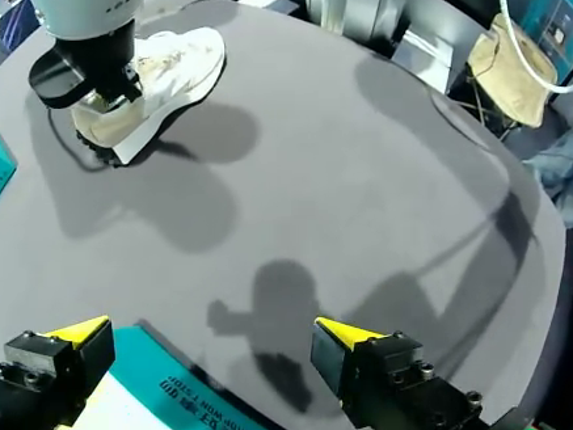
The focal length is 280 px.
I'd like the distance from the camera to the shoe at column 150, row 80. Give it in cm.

30.3 cm

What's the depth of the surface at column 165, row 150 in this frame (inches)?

14.4 in

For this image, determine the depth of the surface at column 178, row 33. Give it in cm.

46.1 cm

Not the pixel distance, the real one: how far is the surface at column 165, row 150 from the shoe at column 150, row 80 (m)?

0.106 m

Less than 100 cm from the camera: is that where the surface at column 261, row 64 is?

yes

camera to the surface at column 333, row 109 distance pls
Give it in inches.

16.1 in

